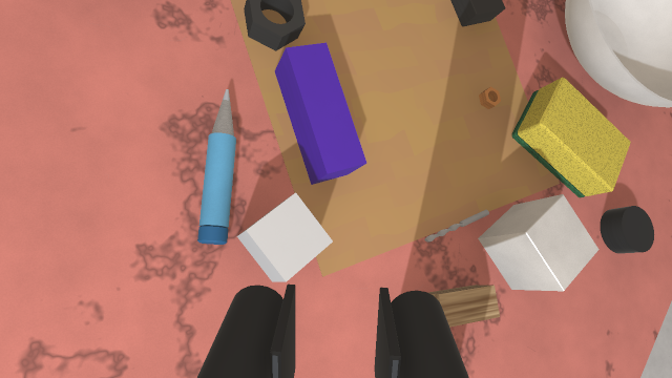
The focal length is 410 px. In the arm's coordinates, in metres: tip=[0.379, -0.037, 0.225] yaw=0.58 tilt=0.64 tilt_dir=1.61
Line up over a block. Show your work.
Block: at (285, 239)
Going straight down, the gripper lands at: (232, 296)
Error right in the picture ≈ 0.024 m
Error up in the picture ≈ 0.035 m
Picture right, in the arm's axes = (cos(yaw), sin(yaw)) = (cos(0.58), sin(0.58)) = (0.836, 0.548)
Picture up, in the arm's axes = (-sin(yaw), cos(yaw)) = (-0.548, 0.836)
Move = error right × picture right + error up × picture up = 0.024 × (0.836, 0.548) + 0.035 × (-0.548, 0.836) = (0.001, 0.042) m
Target = tip + move = (0.379, -0.037) + (0.001, 0.042) = (0.380, 0.005) m
Length of the move = √(0.001² + 0.042²) = 0.042 m
Lined up already (within 0.02 m)? 0.042 ≥ 0.02, so no
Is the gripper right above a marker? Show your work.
Marker: at (218, 179)
Going straight down, the gripper lands at: (232, 296)
Error right in the picture ≈ -0.016 m
Error up in the picture ≈ 0.072 m
Picture right, in the arm's axes = (cos(yaw), sin(yaw)) = (cos(0.58), sin(0.58)) = (0.836, 0.548)
Picture up, in the arm's axes = (-sin(yaw), cos(yaw)) = (-0.548, 0.836)
Move = error right × picture right + error up × picture up = -0.016 × (0.836, 0.548) + 0.072 × (-0.548, 0.836) = (-0.053, 0.051) m
Target = tip + move = (0.379, -0.037) + (-0.053, 0.051) = (0.326, 0.014) m
Length of the move = √((-0.053)² + 0.051²) = 0.074 m
Lined up (within 0.02 m)? 0.074 ≥ 0.02, so no
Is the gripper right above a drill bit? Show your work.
Drill bit: at (457, 226)
Going straight down, the gripper lands at: (232, 296)
Error right in the picture ≈ 0.172 m
Error up in the picture ≈ 0.058 m
Picture right, in the arm's axes = (cos(yaw), sin(yaw)) = (cos(0.58), sin(0.58)) = (0.836, 0.548)
Picture up, in the arm's axes = (-sin(yaw), cos(yaw)) = (-0.548, 0.836)
Move = error right × picture right + error up × picture up = 0.172 × (0.836, 0.548) + 0.058 × (-0.548, 0.836) = (0.112, 0.143) m
Target = tip + move = (0.379, -0.037) + (0.112, 0.143) = (0.491, 0.106) m
Length of the move = √(0.112² + 0.143²) = 0.182 m
Lined up (within 0.02 m)? 0.182 ≥ 0.02, so no
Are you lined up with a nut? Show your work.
Nut: at (271, 30)
Going straight down, the gripper lands at: (232, 296)
Error right in the picture ≈ 0.009 m
Error up in the picture ≈ 0.181 m
Picture right, in the arm's axes = (cos(yaw), sin(yaw)) = (cos(0.58), sin(0.58)) = (0.836, 0.548)
Picture up, in the arm's axes = (-sin(yaw), cos(yaw)) = (-0.548, 0.836)
Move = error right × picture right + error up × picture up = 0.009 × (0.836, 0.548) + 0.181 × (-0.548, 0.836) = (-0.092, 0.156) m
Target = tip + move = (0.379, -0.037) + (-0.092, 0.156) = (0.287, 0.119) m
Length of the move = √((-0.092)² + 0.156²) = 0.181 m
Lined up (within 0.02 m)? 0.181 ≥ 0.02, so no
